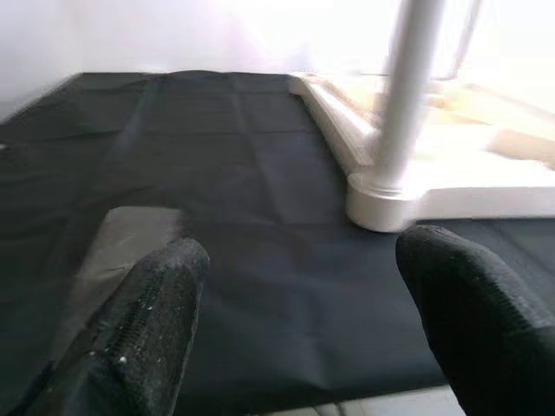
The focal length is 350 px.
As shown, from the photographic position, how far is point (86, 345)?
0.059 metres

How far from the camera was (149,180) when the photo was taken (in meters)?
0.387

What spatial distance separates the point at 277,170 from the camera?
1.396ft

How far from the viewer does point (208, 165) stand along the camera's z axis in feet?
1.402

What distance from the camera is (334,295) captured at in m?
0.251

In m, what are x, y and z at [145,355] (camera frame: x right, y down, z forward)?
(-0.024, 0.026, 0.062)

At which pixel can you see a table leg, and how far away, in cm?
(408, 94), 25.4 cm

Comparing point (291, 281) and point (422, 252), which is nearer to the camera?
point (422, 252)

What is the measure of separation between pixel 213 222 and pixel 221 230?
16mm

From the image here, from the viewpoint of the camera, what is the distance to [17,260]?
0.891 ft

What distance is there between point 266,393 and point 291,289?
0.075 meters

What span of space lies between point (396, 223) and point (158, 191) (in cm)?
24.1

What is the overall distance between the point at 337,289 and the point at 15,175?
374 mm

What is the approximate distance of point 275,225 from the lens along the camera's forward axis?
12.64 inches

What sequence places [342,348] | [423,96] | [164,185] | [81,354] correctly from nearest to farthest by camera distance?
[81,354] → [342,348] → [423,96] → [164,185]

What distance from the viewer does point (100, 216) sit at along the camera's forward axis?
12.80 inches

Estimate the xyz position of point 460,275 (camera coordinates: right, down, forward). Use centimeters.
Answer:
(3.7, 1.4, 7.2)

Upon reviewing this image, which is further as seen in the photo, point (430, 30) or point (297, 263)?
point (297, 263)
